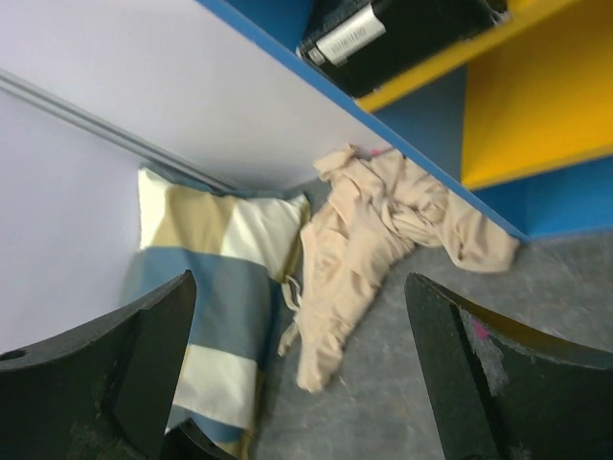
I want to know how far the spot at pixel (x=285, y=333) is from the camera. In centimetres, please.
66.0 cm from the camera.
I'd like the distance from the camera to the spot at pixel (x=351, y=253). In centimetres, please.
It's 53.7 cm away.
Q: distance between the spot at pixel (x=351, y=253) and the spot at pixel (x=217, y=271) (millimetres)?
About 267 mm, straight-line.
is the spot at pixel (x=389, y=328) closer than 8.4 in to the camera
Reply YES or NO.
NO
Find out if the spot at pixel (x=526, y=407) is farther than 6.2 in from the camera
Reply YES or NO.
NO
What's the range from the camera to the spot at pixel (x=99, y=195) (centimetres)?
78.2 cm from the camera.
